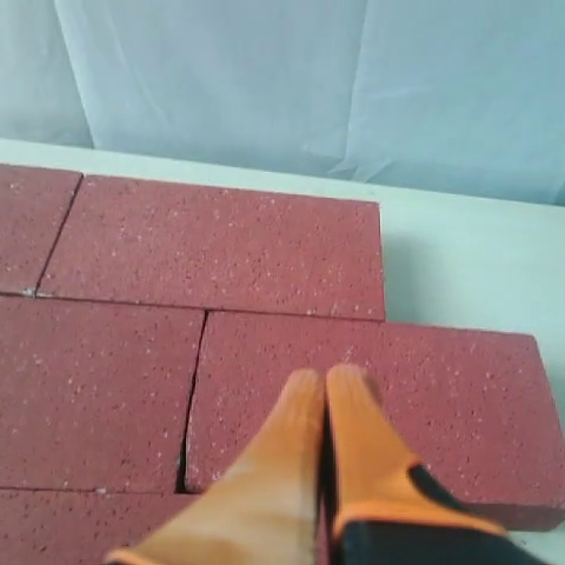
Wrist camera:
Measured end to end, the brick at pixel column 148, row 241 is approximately 0.235 m.
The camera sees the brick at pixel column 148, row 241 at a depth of 0.432 m.
